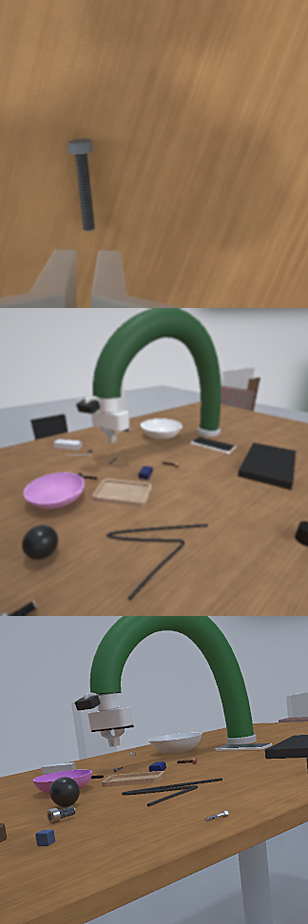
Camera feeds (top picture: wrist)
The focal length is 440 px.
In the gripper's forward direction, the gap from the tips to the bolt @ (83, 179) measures 5.7 centimeters.
